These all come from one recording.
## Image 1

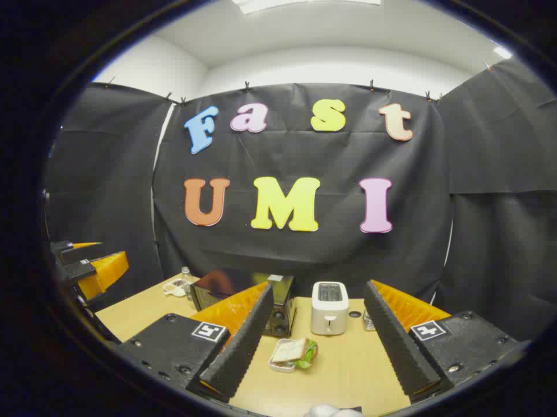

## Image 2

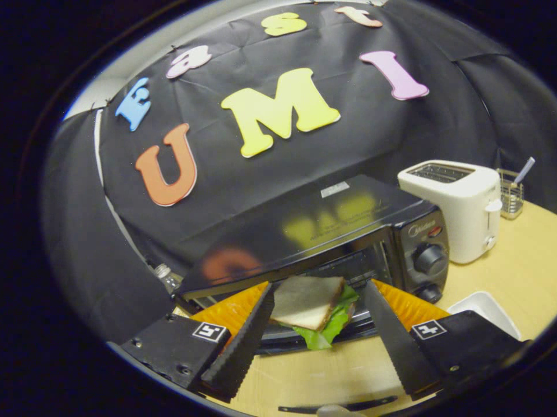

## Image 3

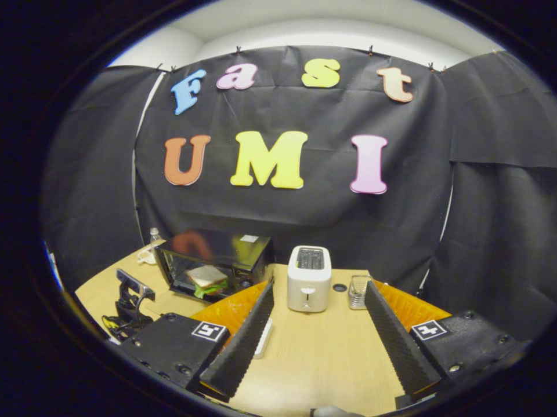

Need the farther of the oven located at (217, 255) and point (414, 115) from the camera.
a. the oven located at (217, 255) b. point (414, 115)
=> b.
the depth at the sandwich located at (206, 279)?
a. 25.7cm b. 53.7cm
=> b.
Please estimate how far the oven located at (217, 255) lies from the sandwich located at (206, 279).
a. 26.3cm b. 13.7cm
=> b.
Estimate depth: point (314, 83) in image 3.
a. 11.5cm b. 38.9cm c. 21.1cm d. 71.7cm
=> d.
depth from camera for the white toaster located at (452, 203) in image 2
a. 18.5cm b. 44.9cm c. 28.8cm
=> a.
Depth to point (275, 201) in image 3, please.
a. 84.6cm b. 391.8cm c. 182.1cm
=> a.
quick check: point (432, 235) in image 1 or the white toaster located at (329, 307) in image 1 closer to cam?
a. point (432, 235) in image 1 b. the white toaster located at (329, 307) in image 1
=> b.
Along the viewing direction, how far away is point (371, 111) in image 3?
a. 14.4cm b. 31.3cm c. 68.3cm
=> c.
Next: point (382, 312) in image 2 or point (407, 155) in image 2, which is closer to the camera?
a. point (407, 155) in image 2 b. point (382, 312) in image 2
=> b.
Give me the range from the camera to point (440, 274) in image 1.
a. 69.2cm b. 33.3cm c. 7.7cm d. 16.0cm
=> a.
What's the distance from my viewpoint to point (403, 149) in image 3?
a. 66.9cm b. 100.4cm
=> a.
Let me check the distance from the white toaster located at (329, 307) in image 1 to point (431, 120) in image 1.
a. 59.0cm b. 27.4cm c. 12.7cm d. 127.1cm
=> d.
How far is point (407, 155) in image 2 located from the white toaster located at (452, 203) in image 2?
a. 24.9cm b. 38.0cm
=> b.
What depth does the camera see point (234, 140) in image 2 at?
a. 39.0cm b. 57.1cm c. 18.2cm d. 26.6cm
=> b.
